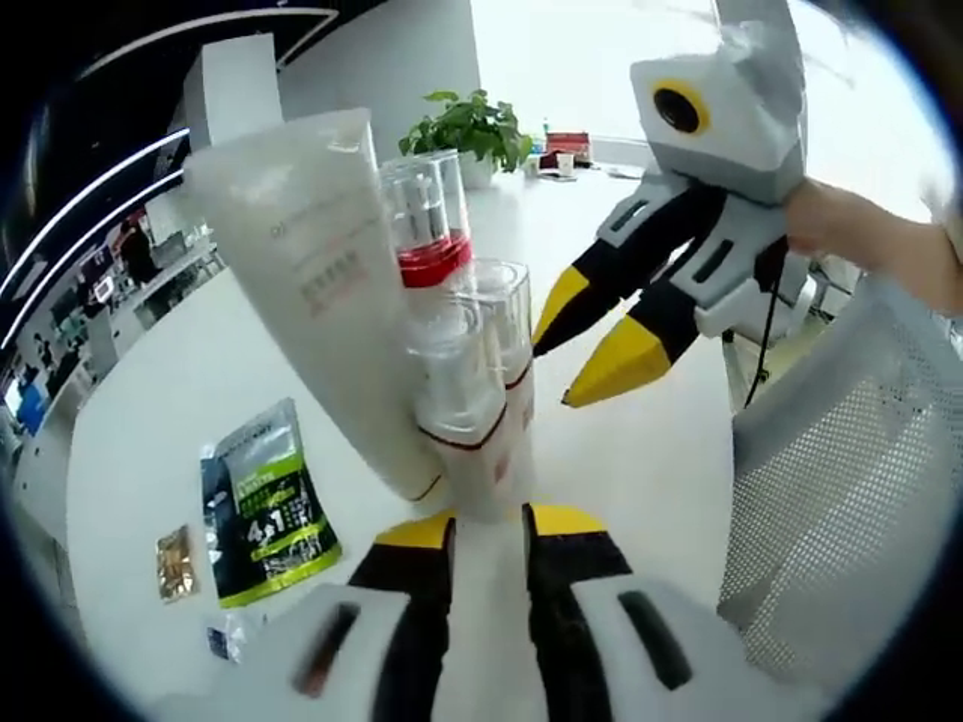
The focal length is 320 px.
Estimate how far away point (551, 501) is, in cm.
16.5
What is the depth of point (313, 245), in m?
0.069
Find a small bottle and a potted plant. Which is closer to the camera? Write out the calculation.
Small bottle: pixel (459, 399), depth ~ 9.7 cm
Potted plant: pixel (479, 128), depth ~ 69.1 cm
Compare the depths: 9.7 < 69.1
Closer: small bottle
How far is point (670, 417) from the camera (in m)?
0.197
